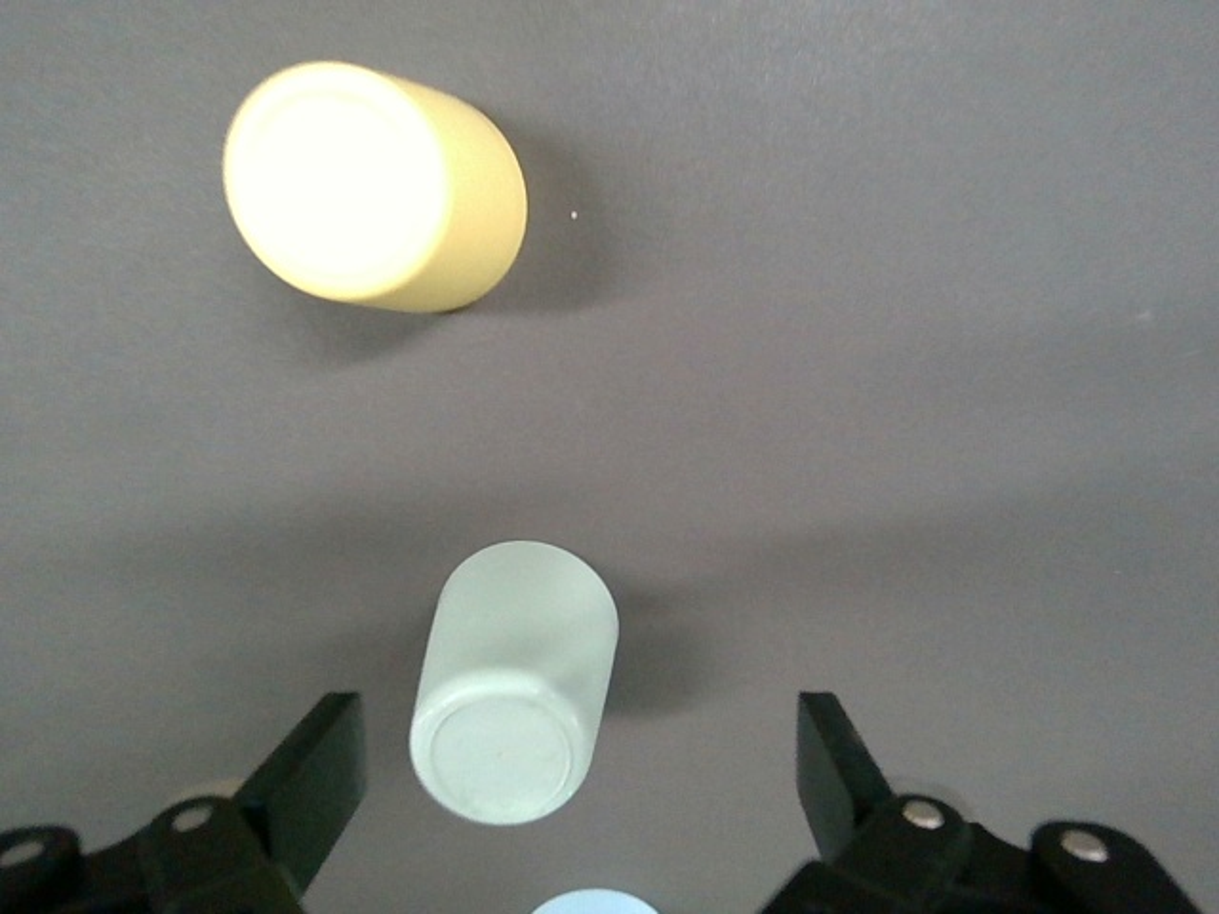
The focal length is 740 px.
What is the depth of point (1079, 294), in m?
0.28
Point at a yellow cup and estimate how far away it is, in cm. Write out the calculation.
Position in the image: (374, 189)
Opposite edges: (342, 301), (405, 81)
Size in the image = sqrt((405 - 342)**2 + (301 - 81)**2) = 229 px
True size ~ 5.7 cm
Depth = focal length * true size / size in the image = 740 * 5.7 / 229 = 18.4 cm
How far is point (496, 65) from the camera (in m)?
0.25
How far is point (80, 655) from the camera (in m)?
0.30
